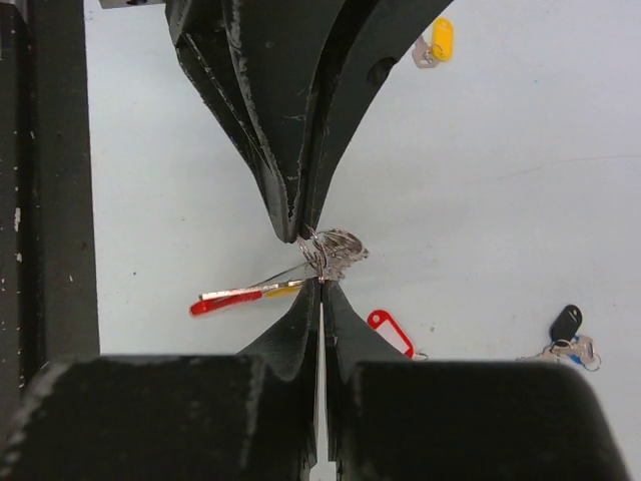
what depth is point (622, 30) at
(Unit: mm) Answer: 469 millimetres
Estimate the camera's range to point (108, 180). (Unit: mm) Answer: 271 millimetres
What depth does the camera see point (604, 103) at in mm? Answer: 440 millimetres
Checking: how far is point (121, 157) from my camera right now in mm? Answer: 275 millimetres
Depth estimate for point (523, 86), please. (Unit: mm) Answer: 406 millimetres
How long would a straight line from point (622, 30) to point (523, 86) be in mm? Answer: 190 millimetres
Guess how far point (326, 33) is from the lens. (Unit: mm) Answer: 79 millimetres
